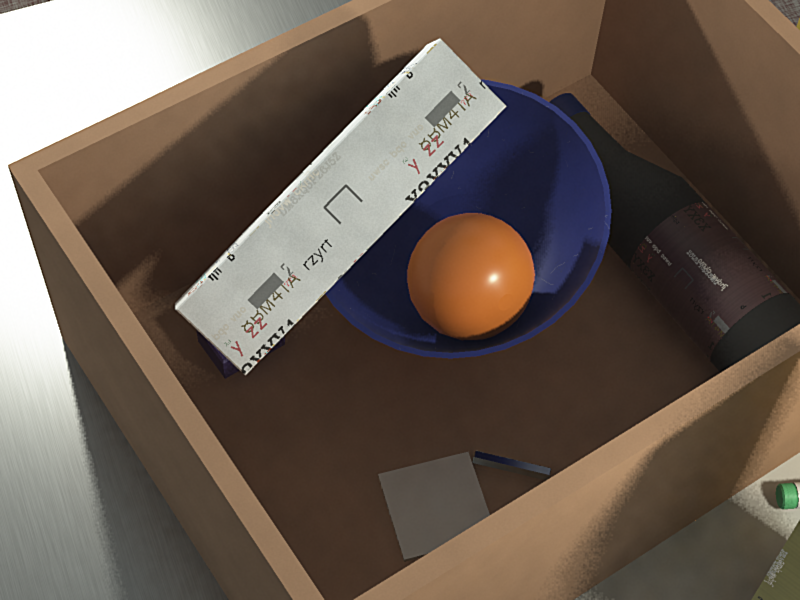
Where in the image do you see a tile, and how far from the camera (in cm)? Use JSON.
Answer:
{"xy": [432, 503], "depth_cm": 86.9}

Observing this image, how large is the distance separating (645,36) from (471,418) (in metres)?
0.262

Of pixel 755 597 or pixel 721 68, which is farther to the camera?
pixel 721 68

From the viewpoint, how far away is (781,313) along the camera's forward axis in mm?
875

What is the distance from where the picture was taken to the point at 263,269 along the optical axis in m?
0.779

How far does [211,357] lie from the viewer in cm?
91.3

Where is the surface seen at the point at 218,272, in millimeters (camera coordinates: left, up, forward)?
(91, 14, 776)

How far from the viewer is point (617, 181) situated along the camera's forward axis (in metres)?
0.932

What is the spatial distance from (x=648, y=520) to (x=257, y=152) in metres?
0.298

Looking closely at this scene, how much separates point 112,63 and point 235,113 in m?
0.229

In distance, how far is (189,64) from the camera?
1040 mm

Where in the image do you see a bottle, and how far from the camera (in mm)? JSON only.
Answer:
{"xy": [687, 253], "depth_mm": 898}

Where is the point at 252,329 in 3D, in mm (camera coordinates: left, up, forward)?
(74, -15, 780)

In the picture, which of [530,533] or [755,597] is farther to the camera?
[755,597]

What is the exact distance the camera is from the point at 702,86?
931mm

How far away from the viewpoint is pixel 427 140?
0.786 meters

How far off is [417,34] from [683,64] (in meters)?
0.169

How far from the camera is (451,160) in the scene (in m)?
0.789
